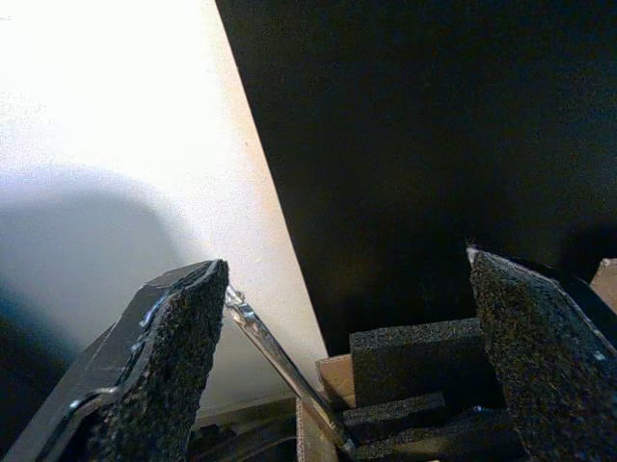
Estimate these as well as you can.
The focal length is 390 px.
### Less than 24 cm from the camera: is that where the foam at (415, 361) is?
Nope.

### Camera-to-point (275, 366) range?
About 37.6 cm.

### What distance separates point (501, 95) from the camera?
About 25.3 cm.

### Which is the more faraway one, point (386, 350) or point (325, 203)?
Point (386, 350).

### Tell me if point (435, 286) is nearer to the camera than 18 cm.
Nope.

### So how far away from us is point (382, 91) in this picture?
About 24.3 cm.

